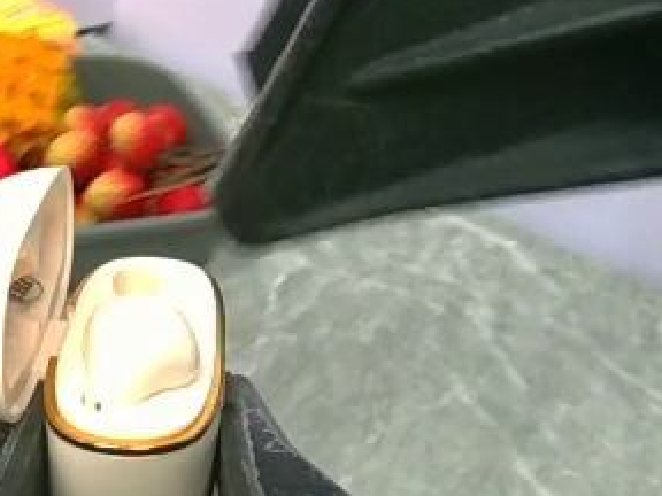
The actual distance between pixel (155, 276) and pixel (449, 221) is close to 0.639 metres.
The actual distance between pixel (479, 386) and pixel (180, 24) is close to 0.527 metres.
The actual distance between pixel (180, 83) and pixel (93, 256) is close to 0.217 metres.
The depth at pixel (479, 386) is 0.608 metres.
Between pixel (449, 221) and pixel (95, 26), the one that comes first in depth is pixel (449, 221).
In the depth comparison of pixel (93, 256) and pixel (180, 83), the closer one is pixel (93, 256).
Measured from the camera, pixel (155, 276) is 0.143 metres away.
